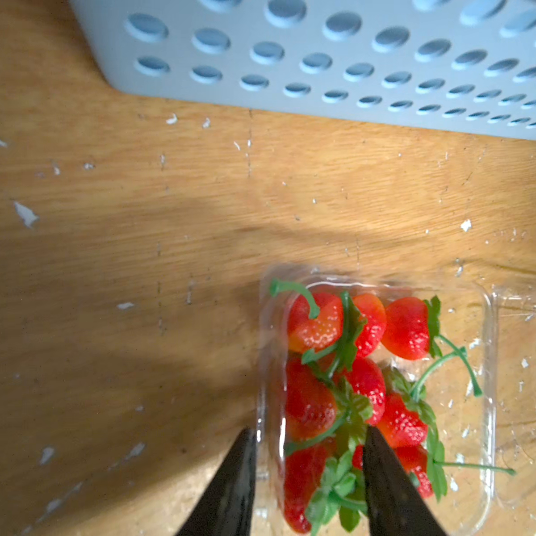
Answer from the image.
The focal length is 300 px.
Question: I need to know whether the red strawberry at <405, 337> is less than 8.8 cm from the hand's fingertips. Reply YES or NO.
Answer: YES

